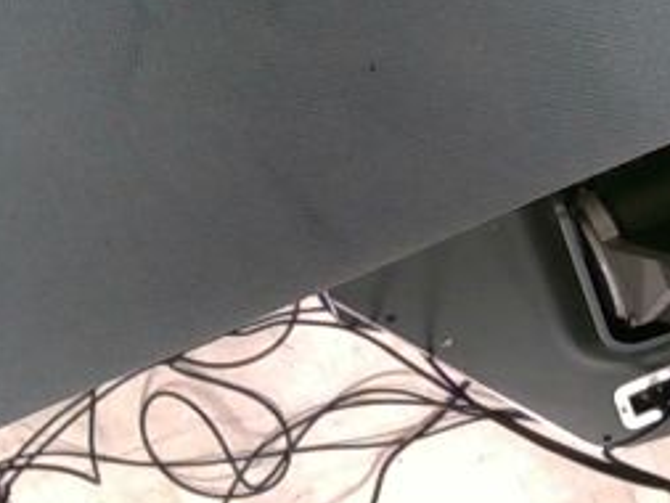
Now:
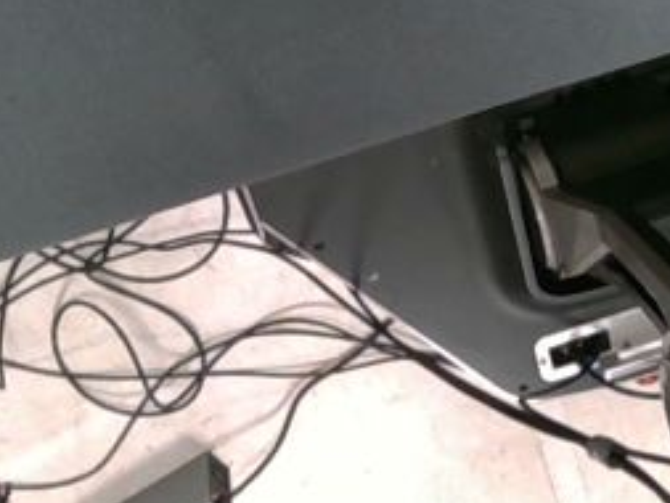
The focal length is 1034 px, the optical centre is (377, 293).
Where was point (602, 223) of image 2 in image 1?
[666, 269]
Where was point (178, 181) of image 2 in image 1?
[256, 298]
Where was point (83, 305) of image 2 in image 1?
[168, 395]
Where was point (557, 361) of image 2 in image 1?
[638, 408]
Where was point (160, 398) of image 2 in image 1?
[249, 479]
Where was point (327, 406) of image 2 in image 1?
[413, 472]
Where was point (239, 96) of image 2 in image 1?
[305, 217]
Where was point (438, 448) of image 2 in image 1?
out of view
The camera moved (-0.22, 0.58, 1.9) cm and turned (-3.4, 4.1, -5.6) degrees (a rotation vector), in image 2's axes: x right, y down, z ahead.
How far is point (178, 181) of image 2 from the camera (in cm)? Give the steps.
Same point in image 1: (256, 298)
Lens distortion: small
Corrected for the turn = (256, 298) rotated by (3.4, -4.1, 5.6) degrees = (183, 221)
Disparity in y = 221 - 181 = 40 px
Pixels from centre = 221 - 293 = -72 px
Depth = (focal length × move down - pixels from centre × move ahead) / disparity = (1034 × 0.58 - (-72) × 1.9) / 40 = (599.72 - (-136.8)) / 40 = 736.52 / 40 = 18.4 cm
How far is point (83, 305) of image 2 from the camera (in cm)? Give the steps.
Same point in image 1: (168, 395)
Lens distortion: small
Corrected for the turn = (168, 395) rotated by (3.4, -4.1, 5.6) degrees = (85, 310)
Disparity in y = 310 - 305 = 5 px, too small to triangulate
Estimated depth ≈ 127.2 cm
